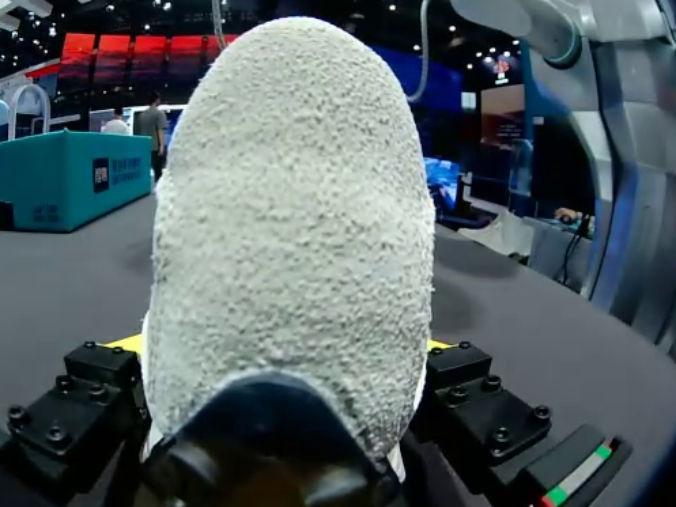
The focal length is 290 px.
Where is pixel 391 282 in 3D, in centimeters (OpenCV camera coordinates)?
(1.0, 0.6, 5.6)

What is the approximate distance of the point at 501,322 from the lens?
199 mm

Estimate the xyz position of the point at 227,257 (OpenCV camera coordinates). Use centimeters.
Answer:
(-1.9, 0.1, 4.8)

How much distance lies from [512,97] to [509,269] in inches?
194.98

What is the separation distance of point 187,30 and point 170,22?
0.410 m

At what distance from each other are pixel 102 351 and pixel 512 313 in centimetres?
26.8

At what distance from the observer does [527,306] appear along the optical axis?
0.227 meters

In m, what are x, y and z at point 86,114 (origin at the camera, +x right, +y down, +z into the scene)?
(-4.520, -2.504, 3.284)

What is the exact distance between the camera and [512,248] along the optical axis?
1714 millimetres

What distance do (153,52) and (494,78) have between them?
6340 millimetres

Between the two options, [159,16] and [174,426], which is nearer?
[174,426]

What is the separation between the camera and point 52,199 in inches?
9.18

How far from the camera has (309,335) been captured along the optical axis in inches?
1.96

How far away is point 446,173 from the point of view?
2703mm

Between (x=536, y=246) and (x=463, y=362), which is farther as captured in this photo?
(x=536, y=246)

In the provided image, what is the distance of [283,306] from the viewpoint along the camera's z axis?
4.9 cm

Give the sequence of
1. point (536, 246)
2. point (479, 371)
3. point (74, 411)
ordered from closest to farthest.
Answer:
point (74, 411) < point (479, 371) < point (536, 246)

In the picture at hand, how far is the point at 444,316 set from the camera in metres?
0.207

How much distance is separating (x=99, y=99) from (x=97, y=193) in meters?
5.577

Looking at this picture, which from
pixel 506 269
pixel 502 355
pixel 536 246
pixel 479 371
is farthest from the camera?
pixel 536 246

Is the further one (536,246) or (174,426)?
(536,246)

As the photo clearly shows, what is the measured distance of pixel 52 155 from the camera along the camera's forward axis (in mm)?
215
